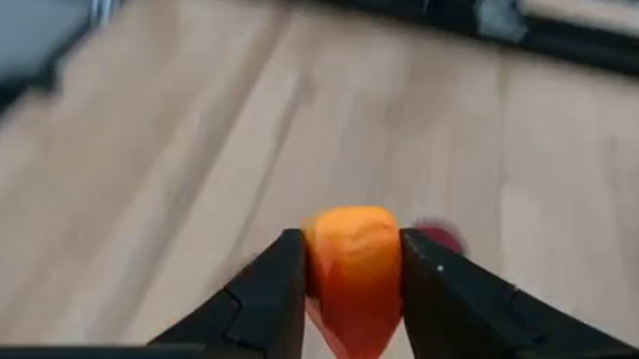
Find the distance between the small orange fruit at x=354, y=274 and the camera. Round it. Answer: approx. 10 cm
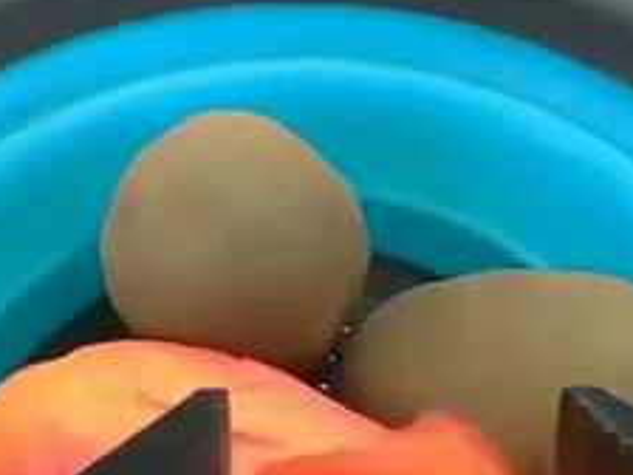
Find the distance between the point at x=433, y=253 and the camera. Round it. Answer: approx. 21 cm
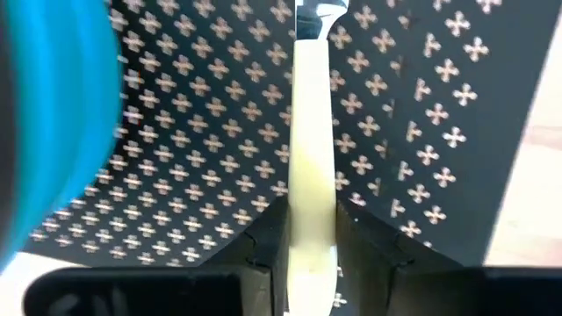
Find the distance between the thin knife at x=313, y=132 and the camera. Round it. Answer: approx. 10 cm
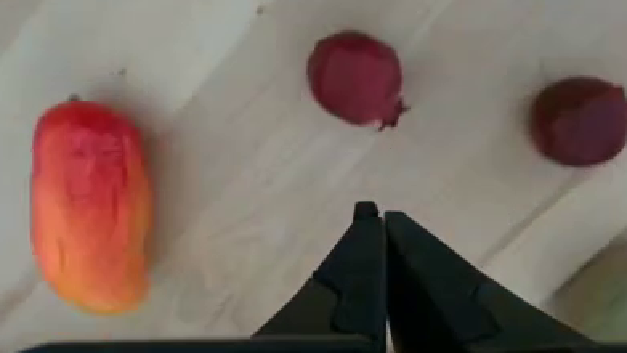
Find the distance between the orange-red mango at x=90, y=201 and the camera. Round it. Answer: approx. 26 cm
